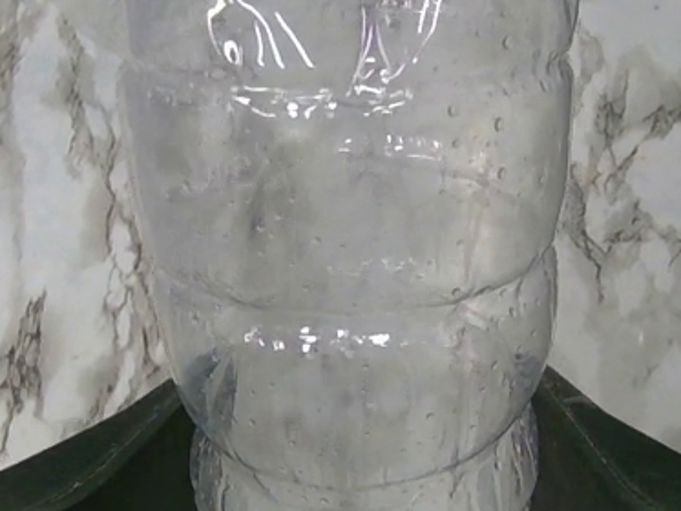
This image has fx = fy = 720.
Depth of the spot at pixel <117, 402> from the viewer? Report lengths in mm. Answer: Approx. 398 mm.
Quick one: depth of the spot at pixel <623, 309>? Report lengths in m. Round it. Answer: Approx. 0.33 m.
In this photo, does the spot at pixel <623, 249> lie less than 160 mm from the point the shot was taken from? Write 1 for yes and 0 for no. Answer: 0
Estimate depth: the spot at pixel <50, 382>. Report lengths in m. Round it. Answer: Approx. 0.42 m.
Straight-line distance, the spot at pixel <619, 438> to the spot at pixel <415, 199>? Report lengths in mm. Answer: Approx. 46 mm.
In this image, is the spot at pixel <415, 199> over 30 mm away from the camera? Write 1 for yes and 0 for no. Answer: 1
